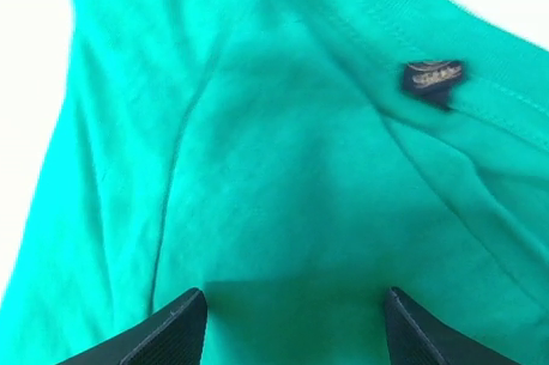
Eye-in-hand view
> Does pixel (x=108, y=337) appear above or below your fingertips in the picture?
Pixel (x=108, y=337) appears below the fingertips in the picture.
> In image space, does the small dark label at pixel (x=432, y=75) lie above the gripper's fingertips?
Yes.
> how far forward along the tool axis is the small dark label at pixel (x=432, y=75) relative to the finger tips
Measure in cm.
4.0 cm forward.
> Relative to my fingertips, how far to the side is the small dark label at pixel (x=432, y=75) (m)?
It's 0.041 m right.
